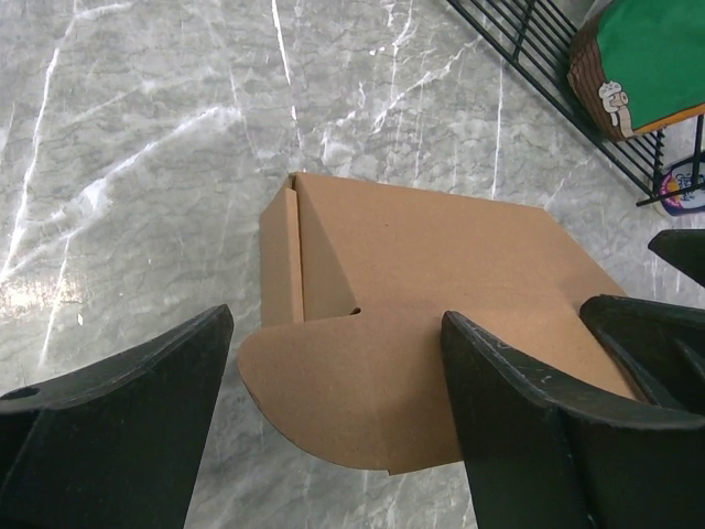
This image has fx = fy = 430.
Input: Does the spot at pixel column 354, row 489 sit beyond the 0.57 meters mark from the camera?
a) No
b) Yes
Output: a
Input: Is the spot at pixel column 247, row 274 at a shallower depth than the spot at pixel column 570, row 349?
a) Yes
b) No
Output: b
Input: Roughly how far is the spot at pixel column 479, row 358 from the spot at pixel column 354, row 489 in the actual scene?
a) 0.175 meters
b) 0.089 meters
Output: a
